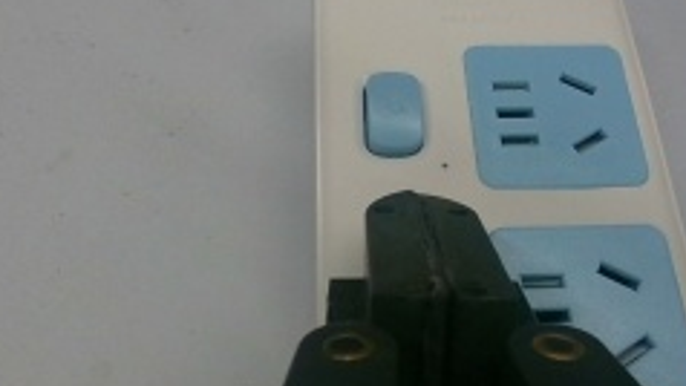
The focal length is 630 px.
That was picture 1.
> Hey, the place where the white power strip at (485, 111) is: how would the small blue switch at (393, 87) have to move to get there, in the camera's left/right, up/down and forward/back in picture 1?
1.9 cm to the right, 0.5 cm down, 0.1 cm forward
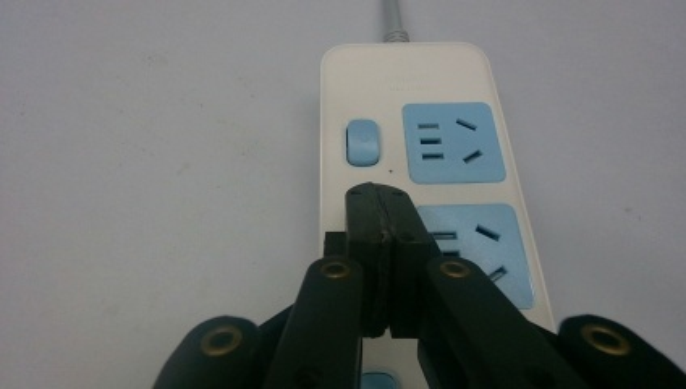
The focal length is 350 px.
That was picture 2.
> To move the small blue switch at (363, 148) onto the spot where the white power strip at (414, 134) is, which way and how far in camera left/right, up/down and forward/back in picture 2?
1.9 cm to the right, 0.6 cm up, 0.4 cm forward
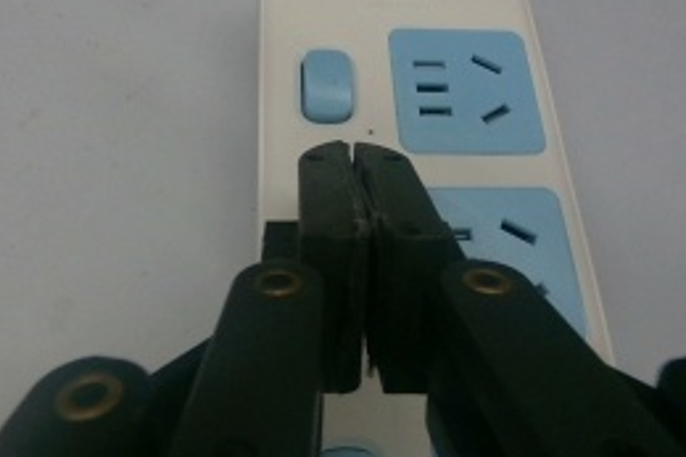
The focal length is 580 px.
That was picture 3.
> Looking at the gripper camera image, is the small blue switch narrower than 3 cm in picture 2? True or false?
True
